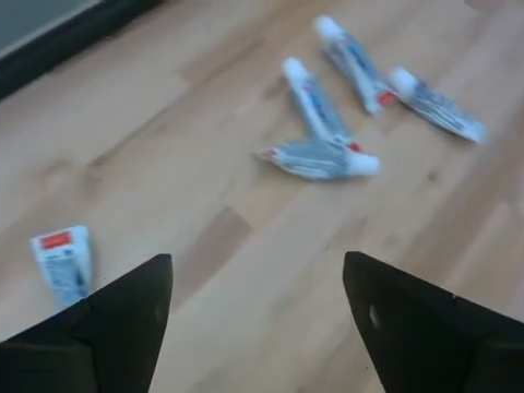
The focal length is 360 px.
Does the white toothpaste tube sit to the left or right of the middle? left
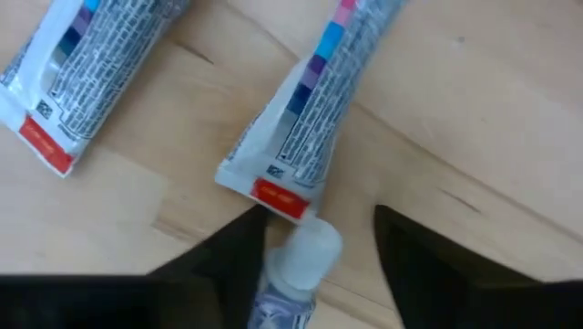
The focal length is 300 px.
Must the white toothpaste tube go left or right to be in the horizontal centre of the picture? right
